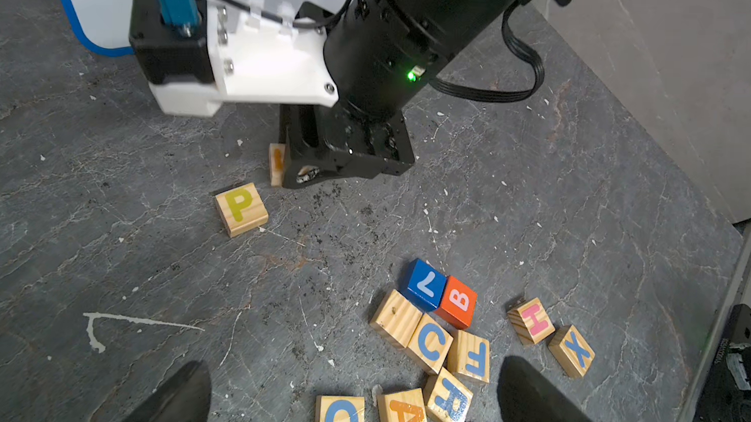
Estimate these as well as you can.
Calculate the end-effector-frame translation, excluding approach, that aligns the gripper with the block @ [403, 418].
right 0.032 meters, down 0.144 meters
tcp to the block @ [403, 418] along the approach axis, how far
0.077 meters
